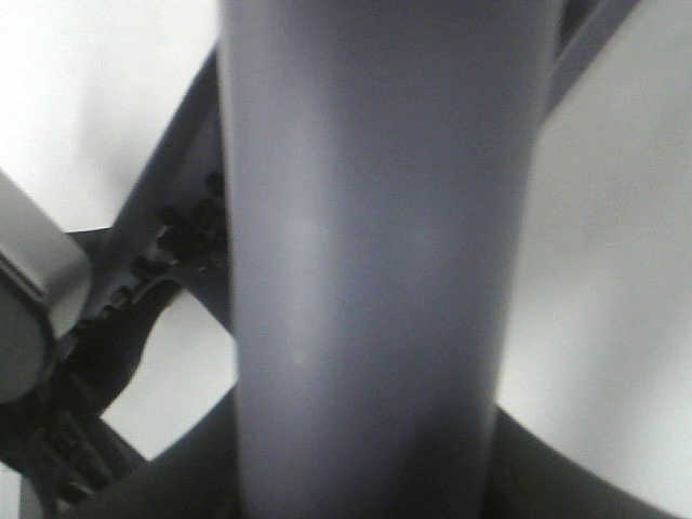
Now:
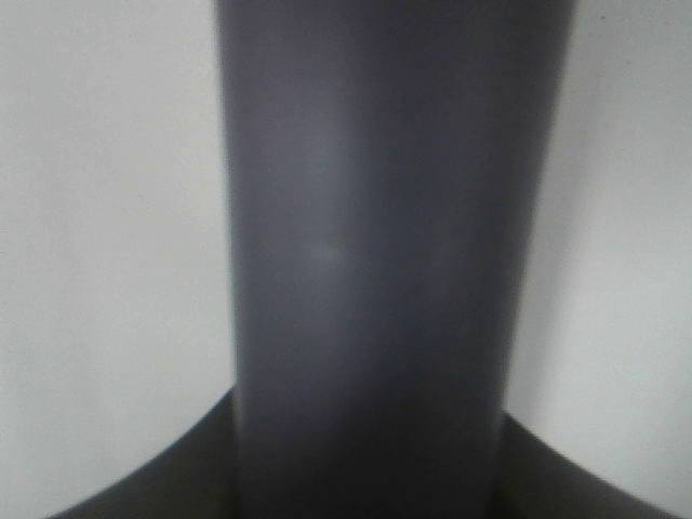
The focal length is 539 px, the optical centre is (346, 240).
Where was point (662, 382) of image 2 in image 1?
out of view
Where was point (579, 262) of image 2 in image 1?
out of view
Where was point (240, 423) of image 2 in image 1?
on the gripper
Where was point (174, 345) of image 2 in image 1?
out of view
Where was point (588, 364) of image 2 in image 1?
out of view
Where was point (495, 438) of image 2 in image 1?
on the gripper
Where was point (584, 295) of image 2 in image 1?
out of view
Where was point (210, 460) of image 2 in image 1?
on the gripper
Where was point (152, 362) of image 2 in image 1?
out of view
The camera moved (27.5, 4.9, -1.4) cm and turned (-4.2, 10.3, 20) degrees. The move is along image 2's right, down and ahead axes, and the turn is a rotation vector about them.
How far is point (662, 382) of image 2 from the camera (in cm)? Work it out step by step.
In image 1: out of view, so can't triangulate
Depth: about 20.7 cm
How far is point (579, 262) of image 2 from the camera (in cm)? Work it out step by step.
In image 1: out of view, so can't triangulate
Depth: about 19.1 cm
